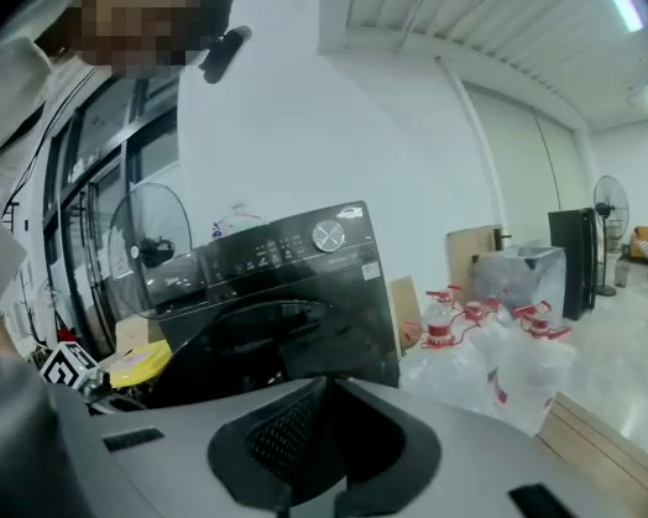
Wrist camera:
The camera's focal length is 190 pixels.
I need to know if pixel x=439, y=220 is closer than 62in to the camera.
Yes.

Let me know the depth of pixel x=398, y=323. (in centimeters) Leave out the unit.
114.9

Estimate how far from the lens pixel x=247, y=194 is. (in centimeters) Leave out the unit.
117.7

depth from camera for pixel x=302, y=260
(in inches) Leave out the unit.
15.2

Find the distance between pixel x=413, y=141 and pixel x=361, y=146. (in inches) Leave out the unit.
16.2

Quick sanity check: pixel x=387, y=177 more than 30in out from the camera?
Yes.

